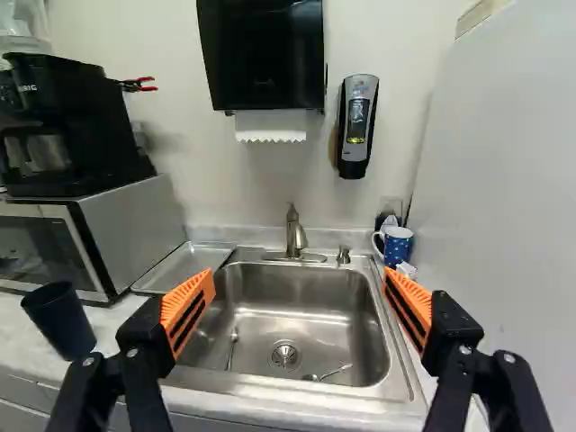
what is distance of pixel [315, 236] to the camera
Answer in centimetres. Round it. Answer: about 89 centimetres
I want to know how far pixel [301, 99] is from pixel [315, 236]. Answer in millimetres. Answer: about 514 millimetres
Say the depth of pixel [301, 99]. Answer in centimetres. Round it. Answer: about 53 centimetres
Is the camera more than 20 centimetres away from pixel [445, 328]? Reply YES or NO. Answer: NO
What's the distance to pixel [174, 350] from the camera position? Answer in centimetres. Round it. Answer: about 12 centimetres
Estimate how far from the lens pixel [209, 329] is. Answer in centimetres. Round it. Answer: about 71 centimetres
